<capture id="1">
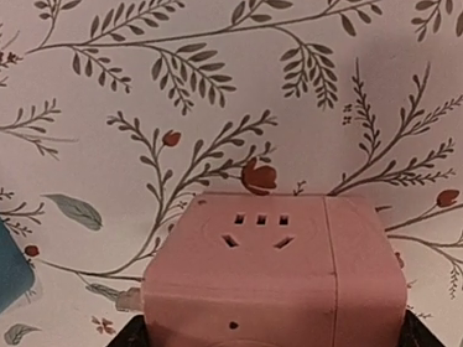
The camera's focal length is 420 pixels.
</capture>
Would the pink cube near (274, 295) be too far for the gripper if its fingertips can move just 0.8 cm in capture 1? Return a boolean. True
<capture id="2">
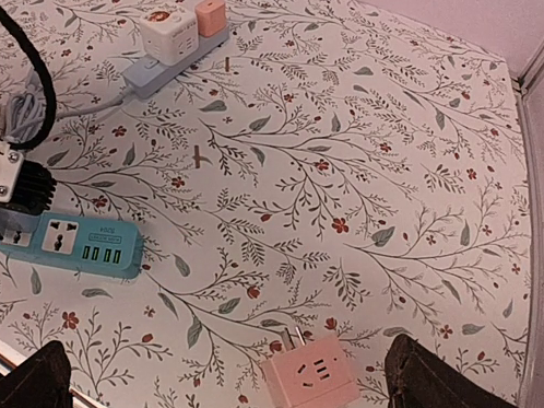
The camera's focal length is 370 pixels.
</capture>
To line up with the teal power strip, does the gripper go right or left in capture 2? Left.
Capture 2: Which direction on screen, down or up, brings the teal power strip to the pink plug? Down.
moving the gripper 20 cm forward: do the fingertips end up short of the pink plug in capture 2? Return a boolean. False
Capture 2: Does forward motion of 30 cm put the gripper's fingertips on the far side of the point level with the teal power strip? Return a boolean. True
